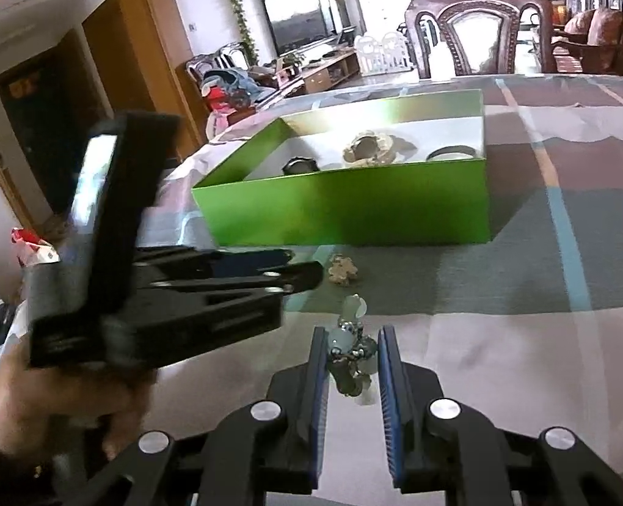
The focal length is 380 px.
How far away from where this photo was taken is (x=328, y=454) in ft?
0.601

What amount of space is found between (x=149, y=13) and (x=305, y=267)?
11.443 feet

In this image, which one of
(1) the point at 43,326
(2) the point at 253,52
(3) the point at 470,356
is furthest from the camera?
(2) the point at 253,52

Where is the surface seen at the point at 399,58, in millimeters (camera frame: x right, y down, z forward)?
(1099, -2540, 4358)

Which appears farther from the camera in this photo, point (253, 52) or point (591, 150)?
point (253, 52)

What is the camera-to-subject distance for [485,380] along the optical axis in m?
0.187

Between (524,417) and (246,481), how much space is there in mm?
163

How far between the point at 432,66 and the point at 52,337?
1158 millimetres

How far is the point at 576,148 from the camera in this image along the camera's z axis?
13.54 inches

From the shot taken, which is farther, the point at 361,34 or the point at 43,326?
the point at 361,34

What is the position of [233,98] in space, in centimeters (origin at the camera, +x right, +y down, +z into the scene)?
(-70.0, -131.9, 302.1)

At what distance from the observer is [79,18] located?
9.885 ft

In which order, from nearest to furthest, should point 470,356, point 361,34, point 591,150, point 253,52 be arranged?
point 470,356 → point 591,150 → point 253,52 → point 361,34

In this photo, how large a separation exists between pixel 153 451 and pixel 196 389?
197mm

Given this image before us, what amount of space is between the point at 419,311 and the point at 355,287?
0.190 ft

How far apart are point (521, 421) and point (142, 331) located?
0.598 ft

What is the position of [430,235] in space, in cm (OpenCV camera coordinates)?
(9.5, -1.4, 28.9)

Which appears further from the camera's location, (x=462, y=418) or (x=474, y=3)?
(x=474, y=3)

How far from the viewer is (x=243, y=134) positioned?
0.765 m

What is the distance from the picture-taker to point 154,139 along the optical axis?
5.37 inches

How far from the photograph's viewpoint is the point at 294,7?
4.168 metres

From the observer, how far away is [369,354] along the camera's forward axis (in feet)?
0.400

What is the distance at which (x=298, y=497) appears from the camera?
0.166 meters
